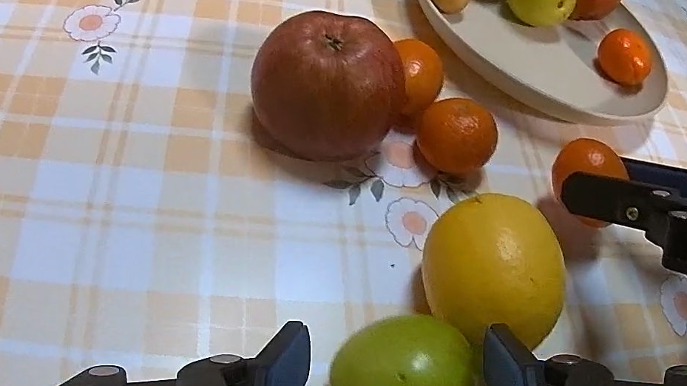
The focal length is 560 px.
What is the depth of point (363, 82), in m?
0.211
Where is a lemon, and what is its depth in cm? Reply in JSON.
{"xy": [493, 265], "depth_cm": 18.3}
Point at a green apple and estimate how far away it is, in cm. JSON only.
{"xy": [403, 376], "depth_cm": 14.9}
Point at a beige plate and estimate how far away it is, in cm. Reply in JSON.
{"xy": [546, 69], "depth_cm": 34.0}
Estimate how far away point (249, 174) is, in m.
0.230
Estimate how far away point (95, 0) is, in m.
0.256
